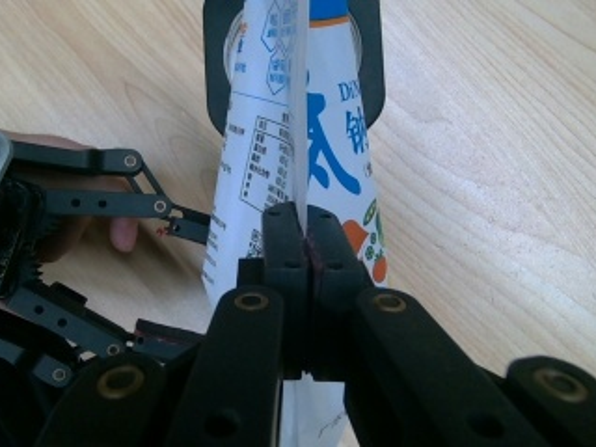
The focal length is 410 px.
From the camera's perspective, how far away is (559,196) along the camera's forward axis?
0.247 m

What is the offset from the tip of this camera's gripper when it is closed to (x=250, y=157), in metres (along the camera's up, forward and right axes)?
(0.030, 0.016, -0.014)

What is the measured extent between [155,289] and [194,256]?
3.3 cm

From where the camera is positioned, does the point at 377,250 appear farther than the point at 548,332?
No

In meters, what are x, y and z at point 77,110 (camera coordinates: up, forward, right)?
(0.072, 0.247, -0.142)

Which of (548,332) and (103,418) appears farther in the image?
(548,332)

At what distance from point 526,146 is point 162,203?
209 mm

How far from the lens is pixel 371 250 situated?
0.150m

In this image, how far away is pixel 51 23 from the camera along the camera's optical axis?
24.8 cm

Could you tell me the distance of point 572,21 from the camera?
9.76 inches

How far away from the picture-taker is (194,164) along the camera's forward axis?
0.246 m

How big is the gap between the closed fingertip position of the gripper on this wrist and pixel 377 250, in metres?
0.051

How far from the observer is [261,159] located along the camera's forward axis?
128 millimetres

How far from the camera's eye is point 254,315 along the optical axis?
0.229 feet

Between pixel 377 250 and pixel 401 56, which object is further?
pixel 401 56

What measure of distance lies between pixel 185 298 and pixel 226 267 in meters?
0.120

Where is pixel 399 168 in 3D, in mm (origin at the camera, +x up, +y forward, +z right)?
(33, 247, 60)

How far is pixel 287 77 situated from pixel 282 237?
0.053 meters

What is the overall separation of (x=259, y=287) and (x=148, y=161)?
19.7 centimetres

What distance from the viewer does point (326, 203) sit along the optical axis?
0.133 meters

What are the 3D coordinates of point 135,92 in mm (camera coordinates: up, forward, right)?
(83, 247, -103)

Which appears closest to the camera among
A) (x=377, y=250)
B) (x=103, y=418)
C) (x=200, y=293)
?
(x=103, y=418)

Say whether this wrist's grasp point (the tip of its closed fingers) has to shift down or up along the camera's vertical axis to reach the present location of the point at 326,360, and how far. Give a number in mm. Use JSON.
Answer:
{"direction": "down", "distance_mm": 20}

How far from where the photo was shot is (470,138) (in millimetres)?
247

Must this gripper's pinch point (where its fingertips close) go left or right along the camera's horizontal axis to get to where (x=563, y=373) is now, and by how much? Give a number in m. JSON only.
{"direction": "right", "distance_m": 0.040}

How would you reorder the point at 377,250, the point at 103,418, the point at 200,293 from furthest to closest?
the point at 200,293
the point at 377,250
the point at 103,418

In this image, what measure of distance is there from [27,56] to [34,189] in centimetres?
15.8
